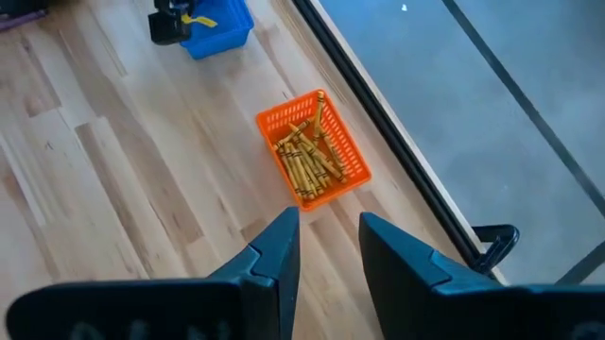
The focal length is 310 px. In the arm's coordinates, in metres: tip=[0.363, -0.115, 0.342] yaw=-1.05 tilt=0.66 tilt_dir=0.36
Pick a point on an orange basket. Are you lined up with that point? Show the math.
Orange basket: pixel (354, 155)
Where the gripper would land if it went straight down: (283, 252)
Gap right in the picture ≈ 0.098 m
Gap up in the picture ≈ 0.136 m
Picture right, in the arm's axes = (cos(yaw), sin(yaw)) = (cos(-1.05), sin(-1.05)) = (0.498, -0.867)
Picture up, in the arm's axes = (-sin(yaw), cos(yaw)) = (0.867, 0.498)
Move = gap right × picture right + gap up × picture up = 0.098 × (0.498, -0.867) + 0.136 × (0.867, 0.498) = (0.167, -0.017) m
Target = tip + move = (0.363, -0.115) + (0.167, -0.017) = (0.530, -0.132) m
Length of the move = √(0.167² + (-0.017)²) = 0.168 m
Lined up (within 0.02 m)? 0.168 ≥ 0.02, so no
